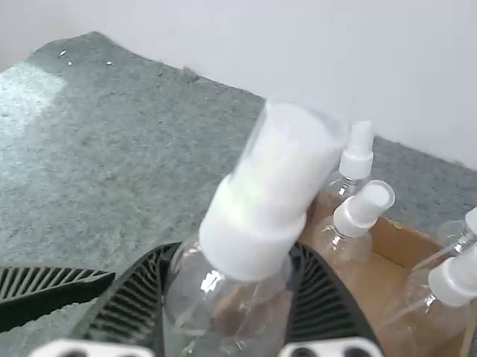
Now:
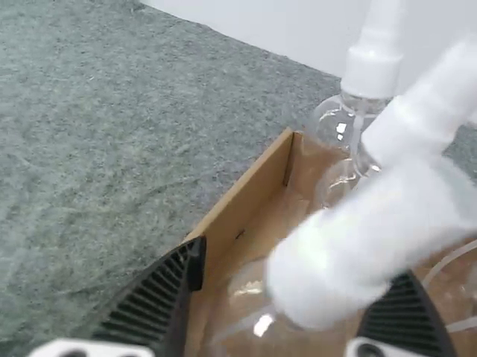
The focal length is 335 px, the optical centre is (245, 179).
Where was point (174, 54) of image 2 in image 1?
[225, 118]
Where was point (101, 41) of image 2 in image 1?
[171, 111]
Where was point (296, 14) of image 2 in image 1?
[316, 84]
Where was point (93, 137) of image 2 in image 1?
[177, 189]
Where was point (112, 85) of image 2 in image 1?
[184, 148]
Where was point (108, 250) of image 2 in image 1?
hidden
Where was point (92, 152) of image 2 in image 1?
[178, 200]
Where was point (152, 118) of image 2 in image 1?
[215, 172]
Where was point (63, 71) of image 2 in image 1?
[149, 139]
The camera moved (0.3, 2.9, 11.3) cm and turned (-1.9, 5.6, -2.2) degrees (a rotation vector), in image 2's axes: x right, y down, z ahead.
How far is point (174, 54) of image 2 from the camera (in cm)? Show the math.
Match in image 1: (225, 118)
Lens distortion: small
Without the rotation = (225, 118) rotated by (1.9, -5.6, 2.2) degrees = (194, 104)
Disparity in y = 104 - 54 = 50 px
Pixels from centre = 104 - 179 = -75 px
Depth = (focal length * move down - pixels from centre * move ahead) / disparity = (335 * 2.9 - (-75) * 11.3) / 50 = (971.5 - (-847.5)) / 50 = 1819 / 50 = 36.4 cm
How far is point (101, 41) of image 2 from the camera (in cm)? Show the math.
Match in image 1: (171, 111)
Lens distortion: small
Without the rotation = (171, 111) rotated by (1.9, -5.6, 2.2) degrees = (138, 94)
Disparity in y = 94 - 41 = 53 px
Pixels from centre = 94 - 179 = -85 px
Depth = (focal length * move down - pixels from centre * move ahead) / disparity = (335 * 2.9 - (-85) * 11.3) / 53 = (971.5 - (-960.5)) / 53 = 1932 / 53 = 36.5 cm
